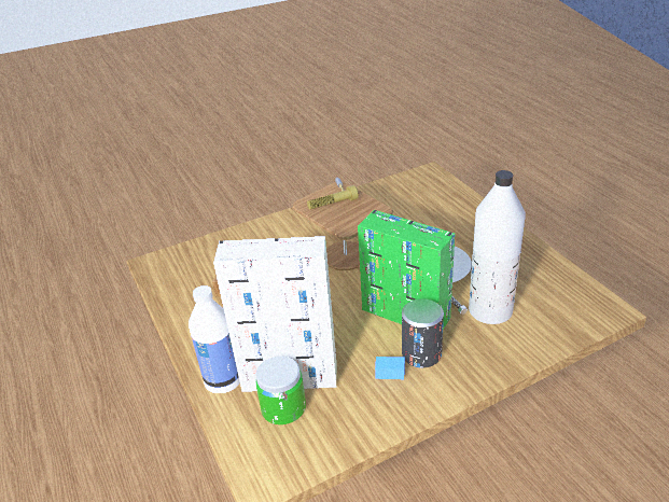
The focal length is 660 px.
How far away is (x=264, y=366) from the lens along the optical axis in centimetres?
110.3

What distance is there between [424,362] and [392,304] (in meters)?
0.143

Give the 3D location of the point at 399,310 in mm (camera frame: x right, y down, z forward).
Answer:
(125, 116, 1277)

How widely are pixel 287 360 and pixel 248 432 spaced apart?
0.448ft

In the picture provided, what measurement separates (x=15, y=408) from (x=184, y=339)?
118.3 cm

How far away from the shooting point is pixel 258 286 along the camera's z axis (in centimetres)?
104.1

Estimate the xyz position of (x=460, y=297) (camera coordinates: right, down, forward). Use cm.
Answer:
(25.9, 9.7, 134.7)

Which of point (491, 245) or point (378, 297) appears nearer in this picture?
point (491, 245)

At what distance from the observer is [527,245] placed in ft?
4.841

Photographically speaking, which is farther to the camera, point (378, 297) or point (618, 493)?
point (618, 493)

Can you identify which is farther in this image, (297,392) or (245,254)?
(297,392)

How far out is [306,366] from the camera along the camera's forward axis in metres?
1.148

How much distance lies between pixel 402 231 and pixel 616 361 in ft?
4.337

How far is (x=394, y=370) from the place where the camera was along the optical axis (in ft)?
3.837

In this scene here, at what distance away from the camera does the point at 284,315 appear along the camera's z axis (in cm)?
107.7

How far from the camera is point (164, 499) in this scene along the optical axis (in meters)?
1.872

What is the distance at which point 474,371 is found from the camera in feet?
3.888
